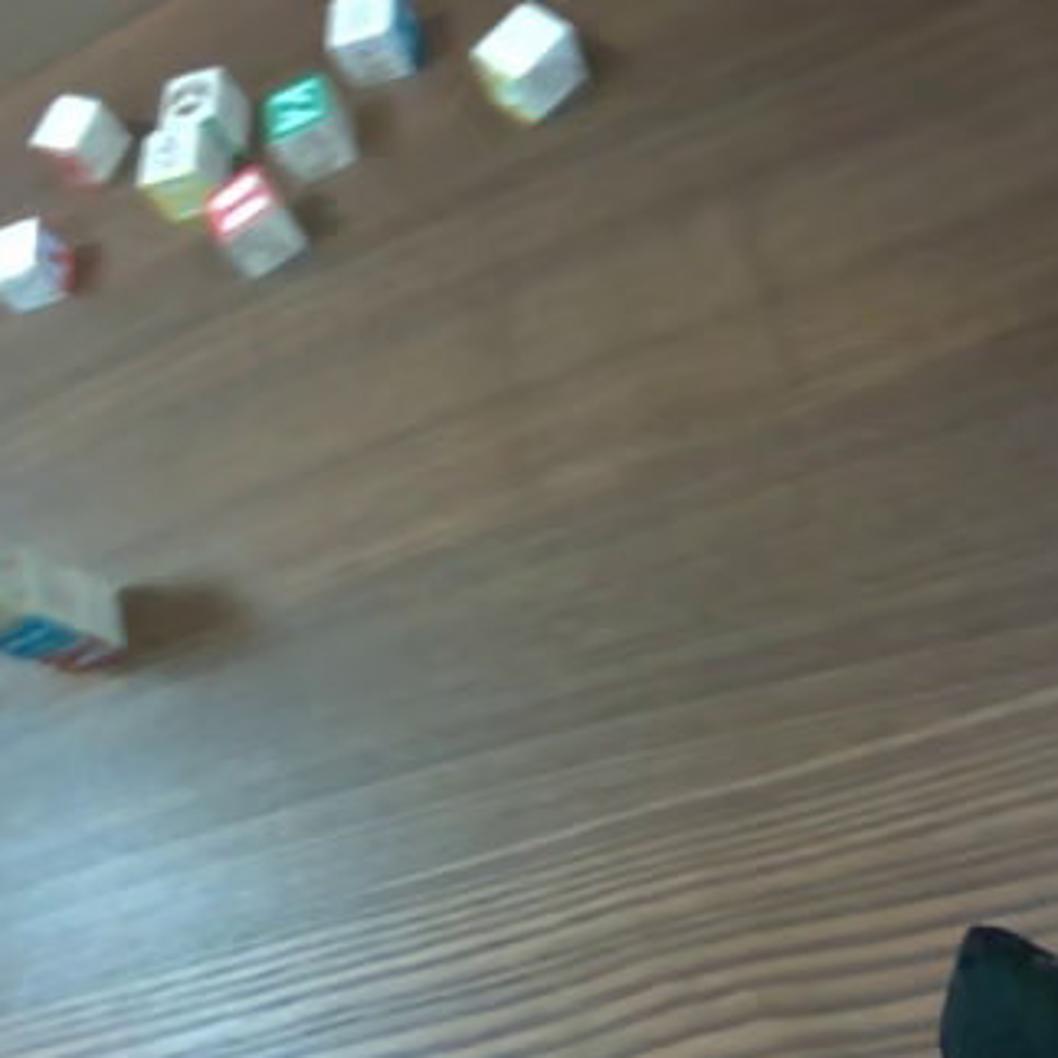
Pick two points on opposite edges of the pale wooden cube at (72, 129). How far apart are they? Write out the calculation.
True size ≈ 4.3 cm
Opposite edges: (49, 107), (112, 169)
Apparent size = sqrt((112 - 49)^2 + (169 - 107)^2) = 88 px
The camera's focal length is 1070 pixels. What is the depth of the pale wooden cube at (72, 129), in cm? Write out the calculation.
Depth = focal length * true size / apparent size = 1070 * 4.3 / 88 = 52.3 cm
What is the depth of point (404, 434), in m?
0.438
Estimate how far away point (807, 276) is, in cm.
39.7
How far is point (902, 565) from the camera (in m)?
0.350
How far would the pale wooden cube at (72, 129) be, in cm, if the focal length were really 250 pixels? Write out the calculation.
Depth = focal length * true size / apparent size = 250 * 4.3 / 88 = 12.2 cm
